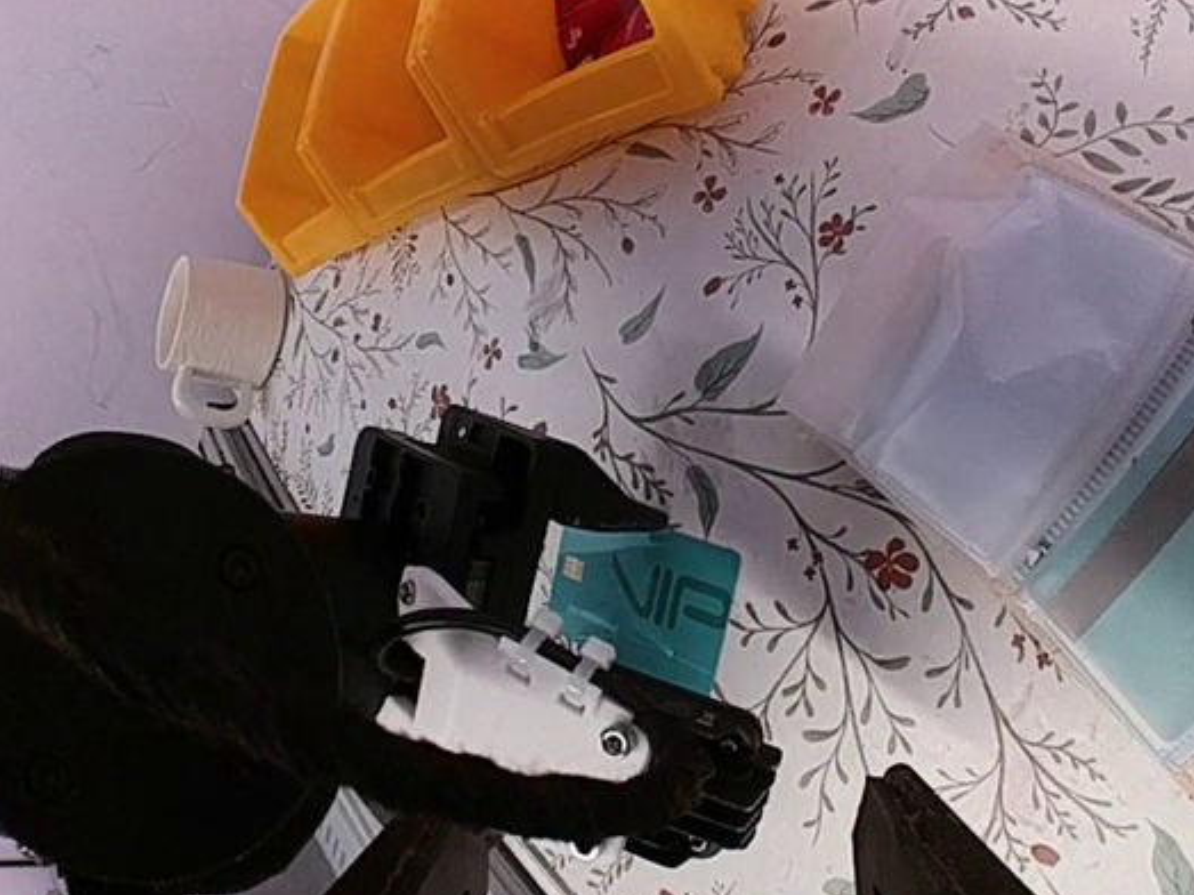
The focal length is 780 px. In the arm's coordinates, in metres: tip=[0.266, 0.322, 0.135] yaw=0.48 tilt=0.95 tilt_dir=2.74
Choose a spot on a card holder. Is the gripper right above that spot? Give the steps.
Card holder: pixel (1067, 416)
Going straight down, the gripper lands at: (988, 686)
Error right in the picture ≈ 0.028 m
Error up in the picture ≈ 0.068 m
Picture right, in the arm's axes = (cos(yaw), sin(yaw)) = (cos(0.48), sin(0.48)) = (0.887, 0.462)
Picture up, in the arm's axes = (-sin(yaw), cos(yaw)) = (-0.462, 0.887)
Move = error right × picture right + error up × picture up = 0.028 × (0.887, 0.462) + 0.068 × (-0.462, 0.887) = (-0.007, 0.073) m
New position = tip + move = (0.266, 0.322) + (-0.007, 0.073) = (0.259, 0.395) m
Length of the move = √((-0.007)² + 0.073²) = 0.073 m
Lined up (within 0.02 m)? 0.073 ≥ 0.02, so no
